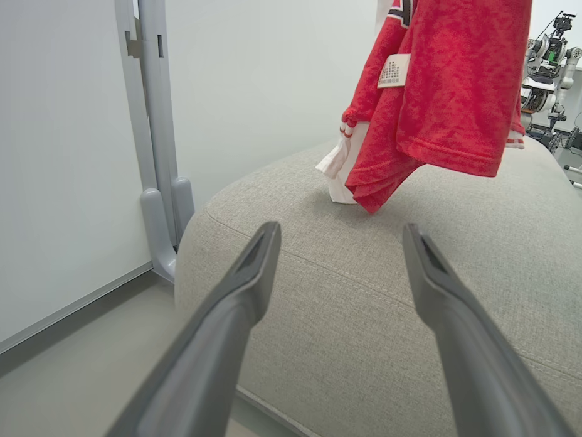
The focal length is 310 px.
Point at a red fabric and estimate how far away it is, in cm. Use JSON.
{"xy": [441, 118], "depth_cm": 24.7}
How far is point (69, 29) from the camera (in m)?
0.389
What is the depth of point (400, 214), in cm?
36.1
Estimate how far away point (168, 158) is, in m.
0.597
